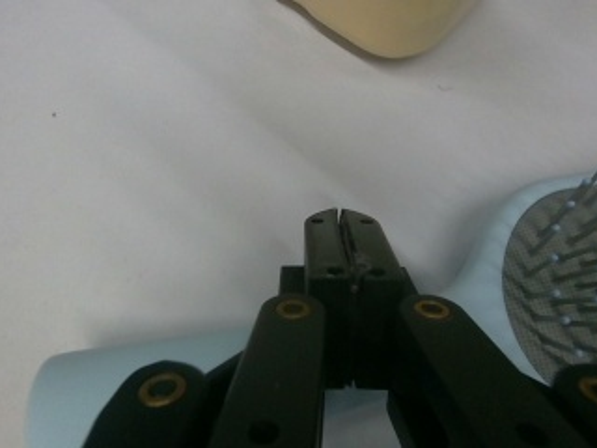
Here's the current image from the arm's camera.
- the spot at pixel (116, 107) camera range: 135 millimeters
- estimated depth of the spot at pixel (512, 295): 127 millimeters
- straight-line distance the spot at pixel (284, 43) to the spot at pixel (183, 68): 38 millimeters
- depth diff the spot at pixel (284, 43) - the spot at pixel (491, 325): 35 millimeters
